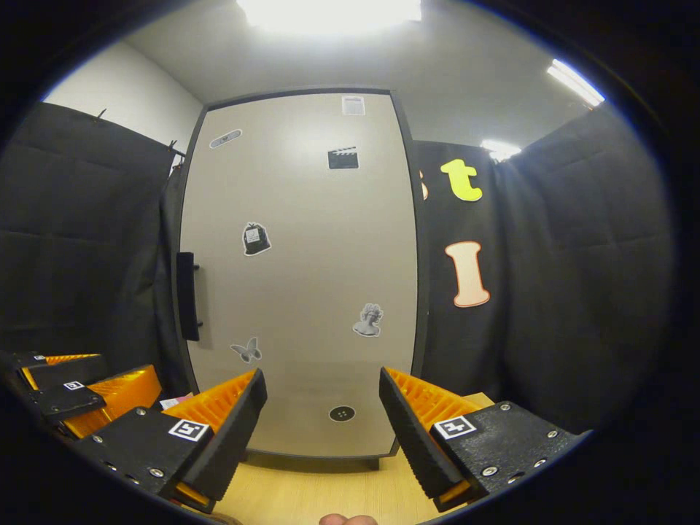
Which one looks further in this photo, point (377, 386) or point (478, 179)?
point (478, 179)

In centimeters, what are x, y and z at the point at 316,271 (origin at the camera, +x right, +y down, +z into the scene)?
(-4.4, 1.4, 30.8)

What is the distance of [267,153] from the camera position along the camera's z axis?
1.021ft

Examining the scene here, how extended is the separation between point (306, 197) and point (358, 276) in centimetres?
14.2

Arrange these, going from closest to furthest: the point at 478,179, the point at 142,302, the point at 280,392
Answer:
the point at 280,392 < the point at 142,302 < the point at 478,179

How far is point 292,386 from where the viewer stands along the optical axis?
305 mm

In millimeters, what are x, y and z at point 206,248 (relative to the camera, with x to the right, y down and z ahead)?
(-216, -26, 305)

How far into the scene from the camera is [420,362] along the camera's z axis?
305mm

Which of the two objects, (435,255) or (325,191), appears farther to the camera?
(435,255)

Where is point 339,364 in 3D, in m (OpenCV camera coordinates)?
(-0.012, 0.166, 0.307)

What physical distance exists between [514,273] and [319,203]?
31.49 inches

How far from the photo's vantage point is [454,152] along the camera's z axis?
38.01 inches

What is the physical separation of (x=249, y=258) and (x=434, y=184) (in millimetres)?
932

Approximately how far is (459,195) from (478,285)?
45.0 cm

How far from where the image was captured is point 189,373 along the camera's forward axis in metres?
0.288

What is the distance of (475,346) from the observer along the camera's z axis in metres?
0.819

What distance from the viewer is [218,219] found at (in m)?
0.306

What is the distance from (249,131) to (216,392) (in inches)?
16.31

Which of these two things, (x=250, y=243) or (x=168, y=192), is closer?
(x=250, y=243)

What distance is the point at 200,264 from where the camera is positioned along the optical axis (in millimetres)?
304

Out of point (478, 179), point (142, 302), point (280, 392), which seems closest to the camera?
point (280, 392)

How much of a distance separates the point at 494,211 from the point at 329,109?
87.6 cm

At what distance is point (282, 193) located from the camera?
310 millimetres
